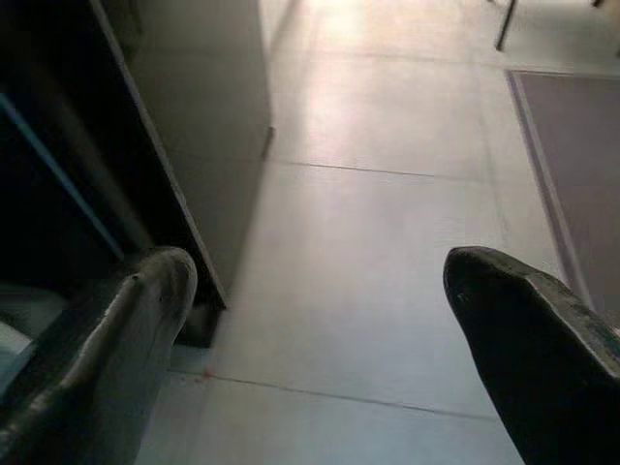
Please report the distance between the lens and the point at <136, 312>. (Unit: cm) 7.1
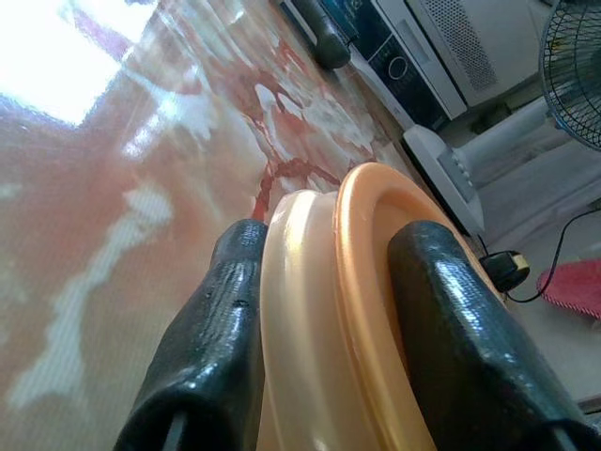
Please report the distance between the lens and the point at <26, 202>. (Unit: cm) 10.0
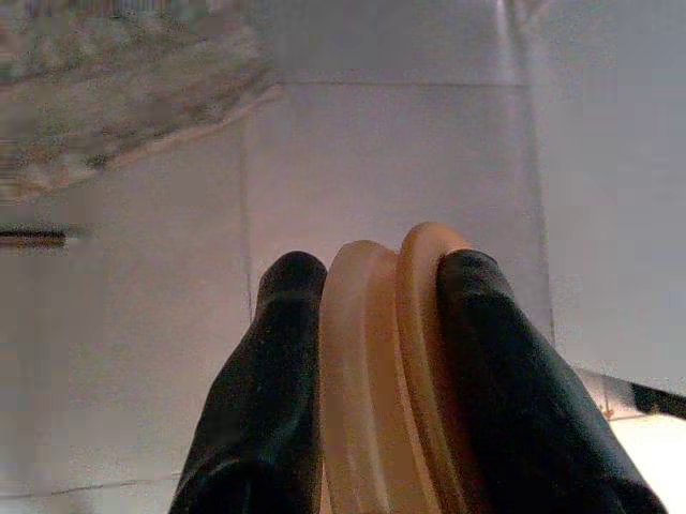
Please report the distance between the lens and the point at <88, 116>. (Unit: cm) 64.7
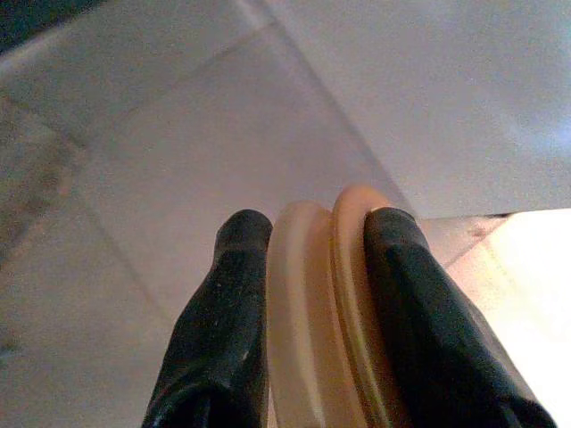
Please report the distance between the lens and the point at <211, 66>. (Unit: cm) 68.6
